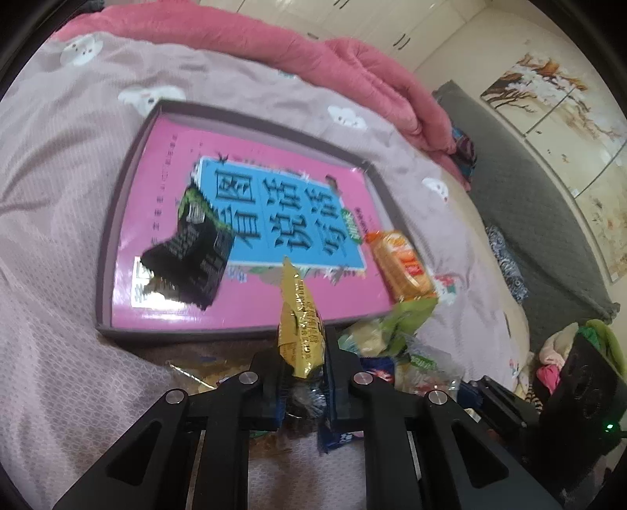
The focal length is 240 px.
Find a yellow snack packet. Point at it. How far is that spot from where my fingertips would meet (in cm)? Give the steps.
Where the fingertips would meet: at (308, 331), depth ≈ 13.1 cm
Yellow snack packet: at (300, 322), depth ≈ 9.6 cm
Ahead = object depth − fingertip depth = 9.6 − 13.1 = -3.5 cm
Right of the fingertips ≈ -0.3 cm
Down from the fingertips ≈ -1.3 cm
Straight-line distance = √(ahead² + right² + down²) = √((-3.5)² + (-0.3)² + (-1.3)²) = 3.7 cm
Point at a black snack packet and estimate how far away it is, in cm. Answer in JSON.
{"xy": [188, 255], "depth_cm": 12.3}
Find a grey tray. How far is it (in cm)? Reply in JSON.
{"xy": [118, 196], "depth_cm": 11.5}
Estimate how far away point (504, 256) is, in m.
0.883
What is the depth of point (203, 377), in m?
0.105
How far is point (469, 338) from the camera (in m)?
0.308
